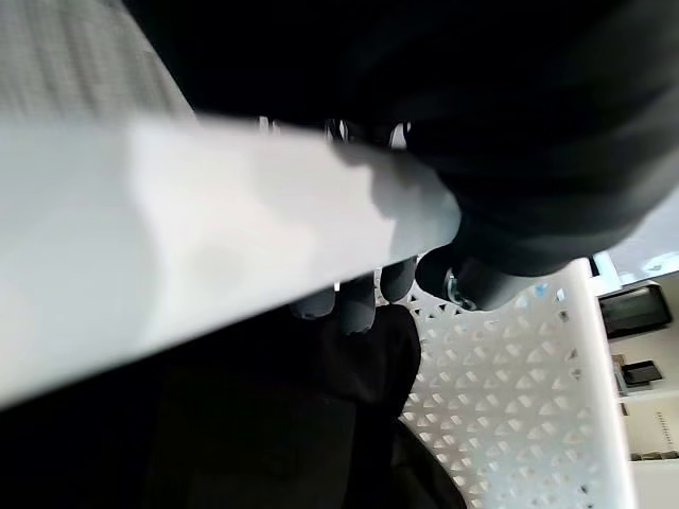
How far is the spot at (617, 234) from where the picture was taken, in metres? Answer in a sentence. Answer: From the viewpoint of this photo, the spot at (617, 234) is 0.065 m away.
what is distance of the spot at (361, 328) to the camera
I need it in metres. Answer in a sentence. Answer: The camera's distance to the spot at (361, 328) comes out to 0.142 m.
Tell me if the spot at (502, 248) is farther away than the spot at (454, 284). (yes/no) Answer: no
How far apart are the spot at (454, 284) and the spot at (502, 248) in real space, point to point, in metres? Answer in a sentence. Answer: The distance from the spot at (454, 284) to the spot at (502, 248) is 0.028 m.
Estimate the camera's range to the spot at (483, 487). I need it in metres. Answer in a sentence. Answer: From the viewpoint of this photo, the spot at (483, 487) is 0.229 m away.
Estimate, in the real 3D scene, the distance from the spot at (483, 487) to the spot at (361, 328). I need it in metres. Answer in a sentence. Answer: The distance separating the spot at (483, 487) and the spot at (361, 328) is roughly 0.176 m.
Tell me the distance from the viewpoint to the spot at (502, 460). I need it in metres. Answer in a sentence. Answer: The spot at (502, 460) appears at a camera distance of 0.224 m.
